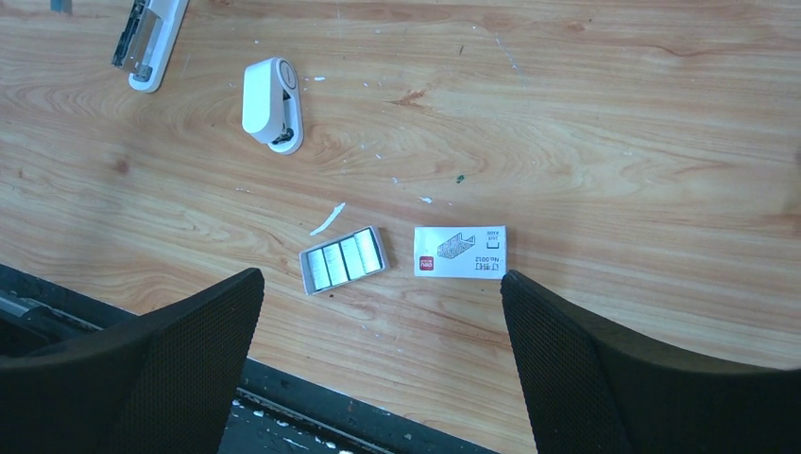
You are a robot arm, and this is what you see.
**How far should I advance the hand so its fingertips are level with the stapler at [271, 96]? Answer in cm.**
15.7 cm along the approach axis.

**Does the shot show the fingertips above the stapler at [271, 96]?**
No.

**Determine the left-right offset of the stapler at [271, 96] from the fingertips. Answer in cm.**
7.8 cm to the left or so.

